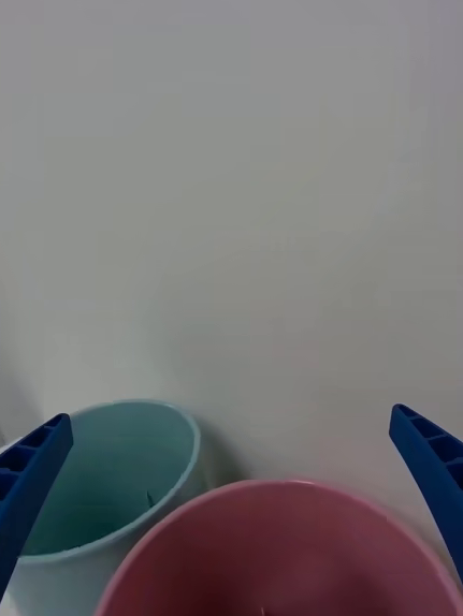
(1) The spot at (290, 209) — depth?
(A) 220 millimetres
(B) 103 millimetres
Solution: (A)
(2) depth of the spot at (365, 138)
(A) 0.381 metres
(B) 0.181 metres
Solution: (B)
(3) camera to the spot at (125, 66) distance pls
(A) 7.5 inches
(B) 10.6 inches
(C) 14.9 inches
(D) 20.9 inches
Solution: (B)
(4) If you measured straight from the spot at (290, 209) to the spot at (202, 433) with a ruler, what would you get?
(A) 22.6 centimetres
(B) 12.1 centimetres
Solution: (A)
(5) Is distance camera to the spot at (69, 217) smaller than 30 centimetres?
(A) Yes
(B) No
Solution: (B)
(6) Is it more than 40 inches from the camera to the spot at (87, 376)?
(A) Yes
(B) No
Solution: (B)
